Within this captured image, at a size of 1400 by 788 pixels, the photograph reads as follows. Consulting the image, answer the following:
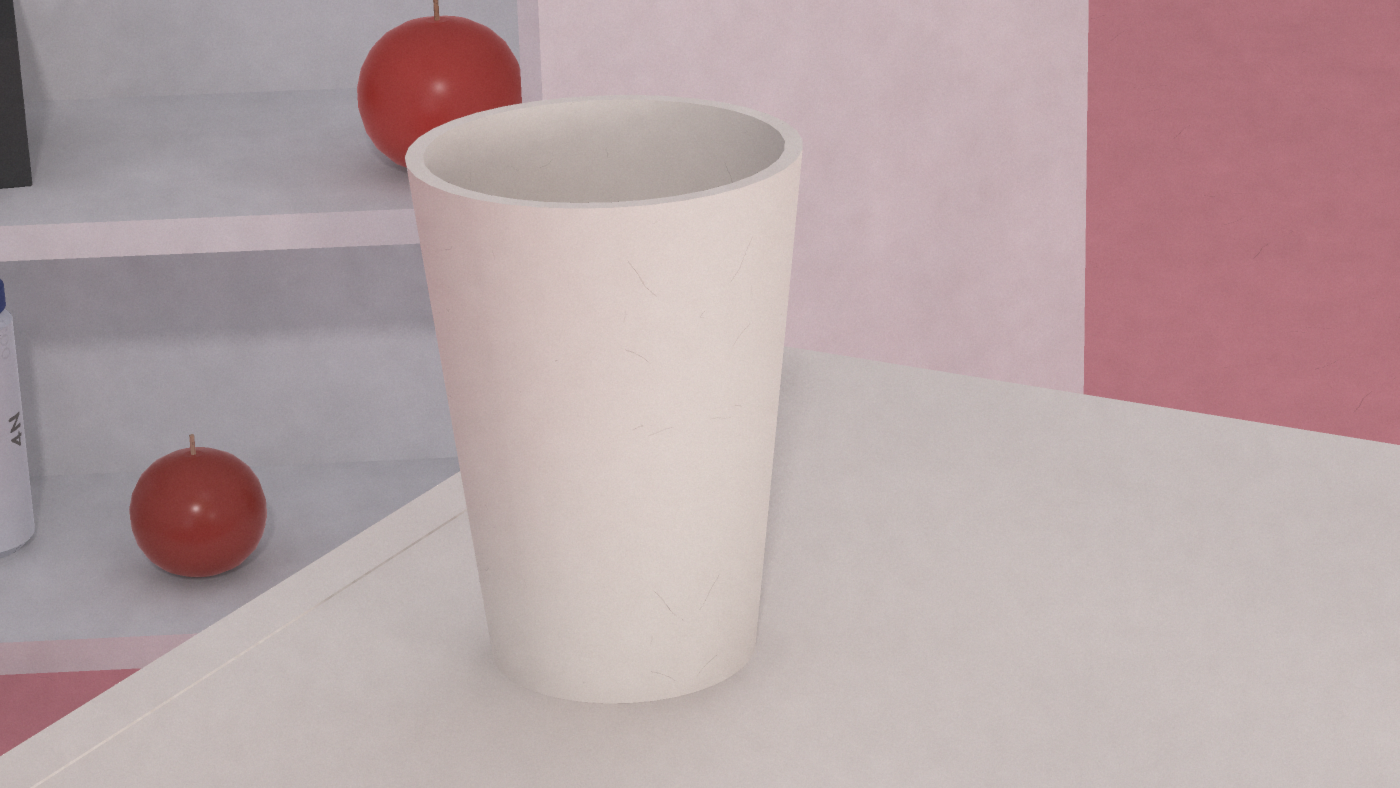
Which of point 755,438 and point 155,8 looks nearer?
point 755,438

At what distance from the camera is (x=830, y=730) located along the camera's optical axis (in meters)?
0.561

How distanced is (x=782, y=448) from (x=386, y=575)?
0.096 meters

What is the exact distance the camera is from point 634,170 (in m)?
0.593

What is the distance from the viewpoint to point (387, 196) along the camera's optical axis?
5.172ft

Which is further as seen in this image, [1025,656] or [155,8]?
[155,8]

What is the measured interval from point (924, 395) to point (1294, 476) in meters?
0.086

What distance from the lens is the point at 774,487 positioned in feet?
2.171

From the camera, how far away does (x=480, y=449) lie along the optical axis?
562mm

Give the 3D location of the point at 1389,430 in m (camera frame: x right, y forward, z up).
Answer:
(0.387, 1.879, -0.020)

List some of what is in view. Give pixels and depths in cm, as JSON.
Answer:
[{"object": "cup", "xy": [613, 376], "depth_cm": 54.4}]

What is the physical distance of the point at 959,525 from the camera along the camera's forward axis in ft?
2.104

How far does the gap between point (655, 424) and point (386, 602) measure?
0.089 meters

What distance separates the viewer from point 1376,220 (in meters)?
2.236

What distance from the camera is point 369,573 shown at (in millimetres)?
628

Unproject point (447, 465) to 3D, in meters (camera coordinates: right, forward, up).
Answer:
(-0.137, 1.824, -0.039)

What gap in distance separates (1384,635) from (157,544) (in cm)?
114.3

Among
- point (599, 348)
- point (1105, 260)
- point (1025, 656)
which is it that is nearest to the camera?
point (599, 348)
